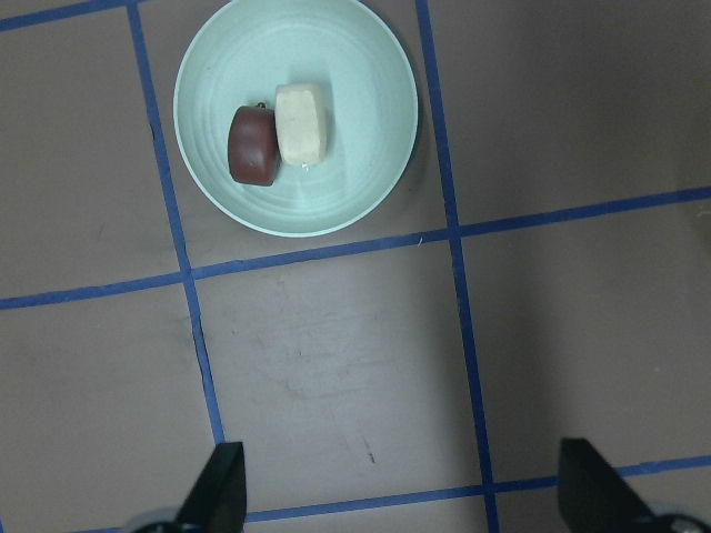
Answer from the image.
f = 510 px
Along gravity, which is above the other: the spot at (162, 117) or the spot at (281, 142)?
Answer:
The spot at (281, 142) is higher.
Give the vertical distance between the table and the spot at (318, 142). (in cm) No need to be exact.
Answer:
It's 4 cm up.
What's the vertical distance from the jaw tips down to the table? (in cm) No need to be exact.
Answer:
The tips are 30 cm up.
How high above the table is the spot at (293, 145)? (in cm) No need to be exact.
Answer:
Its height is 4 cm.
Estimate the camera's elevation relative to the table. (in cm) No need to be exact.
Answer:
It's 45 cm up.
